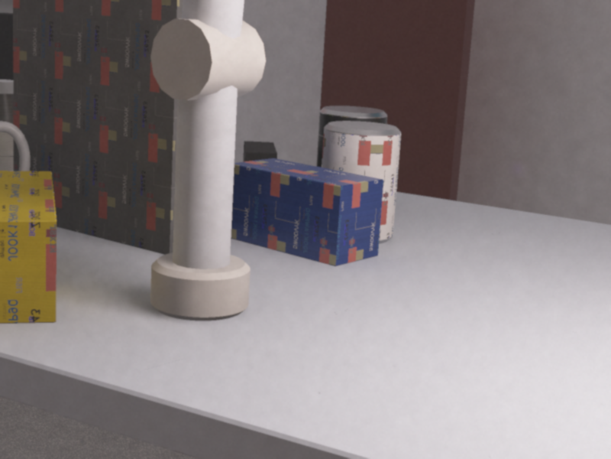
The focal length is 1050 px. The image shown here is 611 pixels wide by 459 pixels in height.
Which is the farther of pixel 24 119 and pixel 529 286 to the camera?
pixel 24 119

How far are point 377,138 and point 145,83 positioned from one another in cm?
22.2

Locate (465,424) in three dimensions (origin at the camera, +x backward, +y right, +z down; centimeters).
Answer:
(-58.8, 9.0, 10.9)

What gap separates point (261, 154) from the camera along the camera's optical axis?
1188 mm

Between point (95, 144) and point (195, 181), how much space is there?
0.249 meters

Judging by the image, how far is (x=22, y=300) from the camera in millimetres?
711

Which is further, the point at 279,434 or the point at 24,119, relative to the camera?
the point at 24,119

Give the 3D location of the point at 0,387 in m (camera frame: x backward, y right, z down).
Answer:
(-0.660, -0.192, 0.099)

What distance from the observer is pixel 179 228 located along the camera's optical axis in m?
0.746

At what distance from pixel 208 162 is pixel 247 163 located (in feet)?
0.847

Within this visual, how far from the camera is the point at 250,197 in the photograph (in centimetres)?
97.0

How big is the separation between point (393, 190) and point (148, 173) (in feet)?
0.785

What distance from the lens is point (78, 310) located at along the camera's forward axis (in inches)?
29.58

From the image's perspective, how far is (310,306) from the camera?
794 mm

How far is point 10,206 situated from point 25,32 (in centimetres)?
30.2

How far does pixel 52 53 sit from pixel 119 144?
116 millimetres

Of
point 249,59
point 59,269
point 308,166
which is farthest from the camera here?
point 308,166

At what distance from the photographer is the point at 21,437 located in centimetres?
254.2

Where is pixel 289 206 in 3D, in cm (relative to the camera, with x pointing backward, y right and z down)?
(-93.9, -1.4, -2.1)

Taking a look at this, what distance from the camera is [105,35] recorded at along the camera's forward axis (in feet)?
3.025

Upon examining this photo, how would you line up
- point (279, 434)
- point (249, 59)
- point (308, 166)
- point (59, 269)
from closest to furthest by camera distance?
1. point (279, 434)
2. point (249, 59)
3. point (59, 269)
4. point (308, 166)

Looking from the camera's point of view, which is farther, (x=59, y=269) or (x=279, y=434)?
(x=59, y=269)

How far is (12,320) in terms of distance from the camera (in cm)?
71.3
